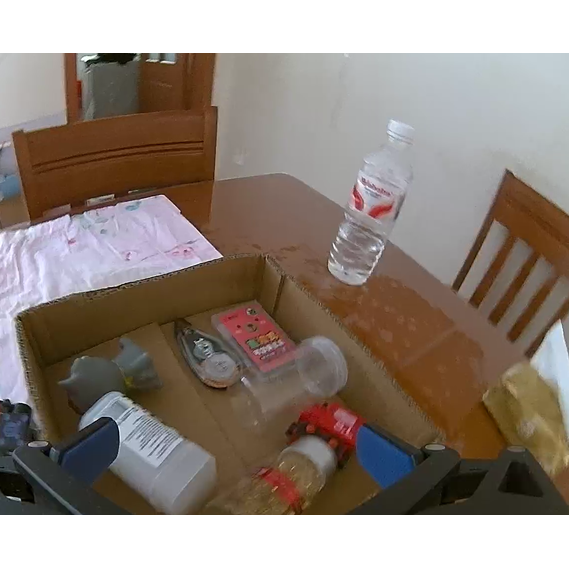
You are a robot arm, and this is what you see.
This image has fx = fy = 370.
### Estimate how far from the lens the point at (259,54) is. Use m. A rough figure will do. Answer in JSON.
{"value_m": 1.61}

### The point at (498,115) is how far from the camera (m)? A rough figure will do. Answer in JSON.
{"value_m": 0.90}

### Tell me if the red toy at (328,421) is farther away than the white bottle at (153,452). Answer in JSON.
{"value": true}

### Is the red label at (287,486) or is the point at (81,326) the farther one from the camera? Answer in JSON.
{"value": "point at (81,326)"}

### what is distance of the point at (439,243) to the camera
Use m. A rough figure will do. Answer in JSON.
{"value_m": 1.21}

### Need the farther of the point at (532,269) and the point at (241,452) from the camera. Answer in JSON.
{"value": "point at (532,269)"}

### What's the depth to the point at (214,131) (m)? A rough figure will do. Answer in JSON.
{"value_m": 0.66}

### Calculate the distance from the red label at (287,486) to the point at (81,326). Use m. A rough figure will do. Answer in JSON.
{"value_m": 0.22}

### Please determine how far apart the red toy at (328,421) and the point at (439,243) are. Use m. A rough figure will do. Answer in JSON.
{"value_m": 1.10}

